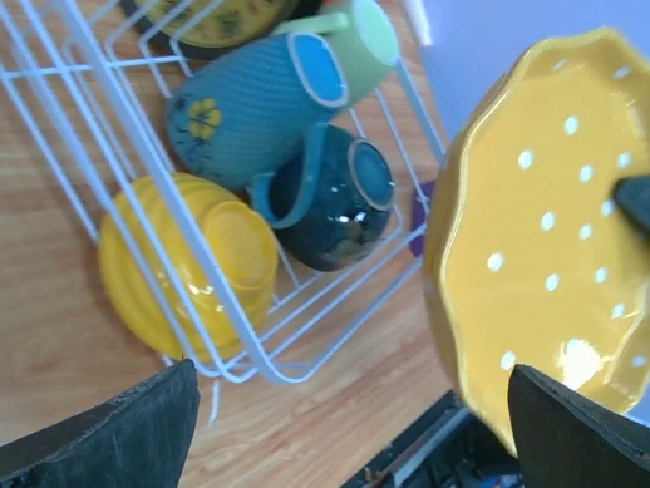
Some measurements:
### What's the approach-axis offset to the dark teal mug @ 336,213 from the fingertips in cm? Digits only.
22.5

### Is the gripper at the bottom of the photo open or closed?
It is open

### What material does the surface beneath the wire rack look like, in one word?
Wood

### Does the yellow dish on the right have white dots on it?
Yes, it is decorated with white dots.

